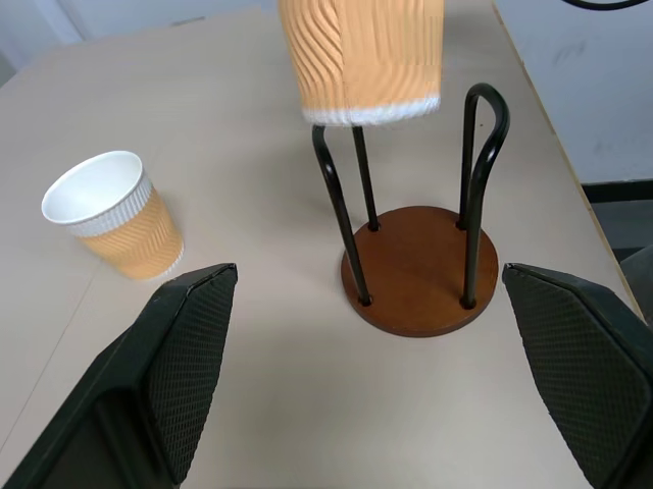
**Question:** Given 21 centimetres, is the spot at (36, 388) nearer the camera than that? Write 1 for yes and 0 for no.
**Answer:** 0

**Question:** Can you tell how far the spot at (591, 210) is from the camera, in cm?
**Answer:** 28.0 centimetres

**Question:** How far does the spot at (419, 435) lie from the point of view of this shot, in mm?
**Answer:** 215 millimetres

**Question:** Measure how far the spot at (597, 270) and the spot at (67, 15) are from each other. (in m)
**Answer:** 1.018 metres

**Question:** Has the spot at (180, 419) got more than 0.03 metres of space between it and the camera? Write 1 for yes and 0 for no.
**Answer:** 1

